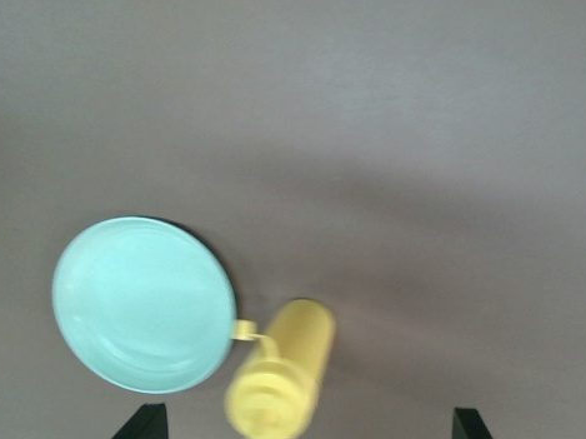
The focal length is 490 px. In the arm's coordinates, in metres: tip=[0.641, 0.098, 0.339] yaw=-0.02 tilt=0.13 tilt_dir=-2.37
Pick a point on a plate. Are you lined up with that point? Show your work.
Plate: at (141, 295)
Where the gripper would land: (362, 230)
Error right in the image ≈ -0.243 m
Error up in the image ≈ -0.073 m
Image right, in the arm's axes = (cos(yaw), sin(yaw)) = (cos(-0.02), sin(-0.02)) = (1.000, -0.020)
Image up, in the arm's axes = (-sin(yaw), cos(yaw)) = (0.020, 1.000)
Move = error right × image right + error up × image up = -0.243 × (1.000, -0.020) + (-0.073) × (0.020, 1.000) = (-0.244, -0.068) m
Goal = tip + move = (0.641, 0.098) + (-0.244, -0.068) = (0.397, 0.030) m
Distance to move = √((-0.244)² + (-0.068)²) = 0.253 m
Lined up (within 0.02 m)? 0.253 ≥ 0.02, so no
